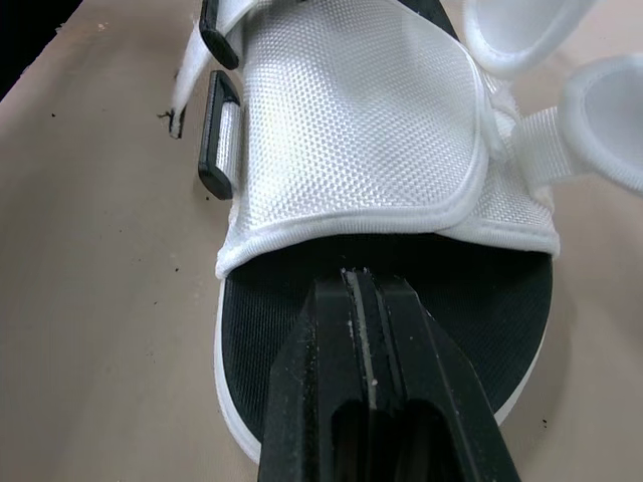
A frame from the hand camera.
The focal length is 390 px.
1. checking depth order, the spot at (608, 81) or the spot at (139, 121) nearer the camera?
The spot at (608, 81).
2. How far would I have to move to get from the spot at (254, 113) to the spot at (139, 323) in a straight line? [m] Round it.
0.07 metres.
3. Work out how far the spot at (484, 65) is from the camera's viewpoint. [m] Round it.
0.12 metres.
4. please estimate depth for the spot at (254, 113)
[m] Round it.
0.11 metres.
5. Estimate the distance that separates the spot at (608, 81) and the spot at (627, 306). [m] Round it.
0.09 metres.
